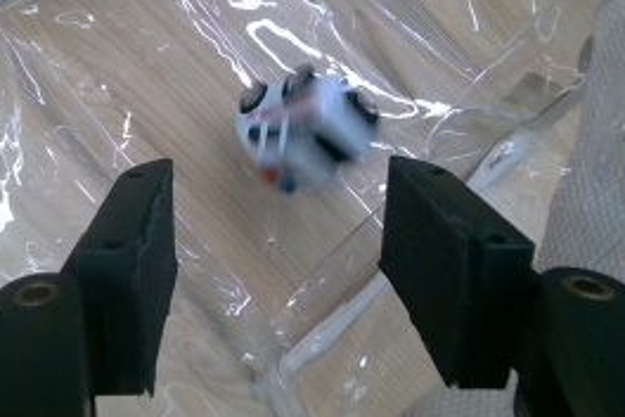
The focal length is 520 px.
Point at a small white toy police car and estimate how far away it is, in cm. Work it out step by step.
Position in the image: (306, 119)
Edges: (252, 156), (358, 93)
Apparent size = sqrt((358 - 252)^2 + (156 - 93)^2) = 123 px
True size: about 5.5 cm
Depth = focal length * true size / apparent size = 520 * 5.5 / 123 = 23.3 cm
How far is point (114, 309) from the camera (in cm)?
7.4
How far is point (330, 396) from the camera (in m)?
0.251
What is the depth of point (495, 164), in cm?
26.7
